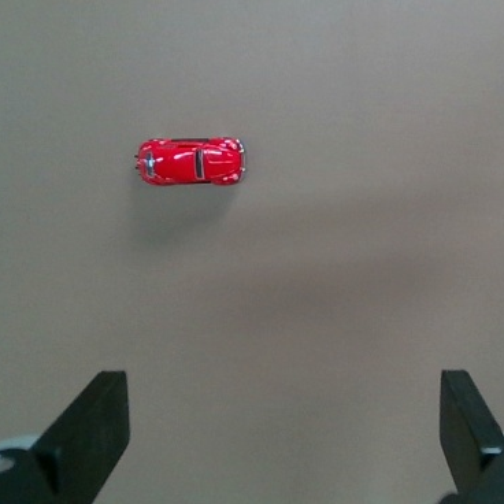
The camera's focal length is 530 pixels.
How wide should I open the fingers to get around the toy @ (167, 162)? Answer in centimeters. 4.3
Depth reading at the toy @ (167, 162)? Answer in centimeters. 50.4
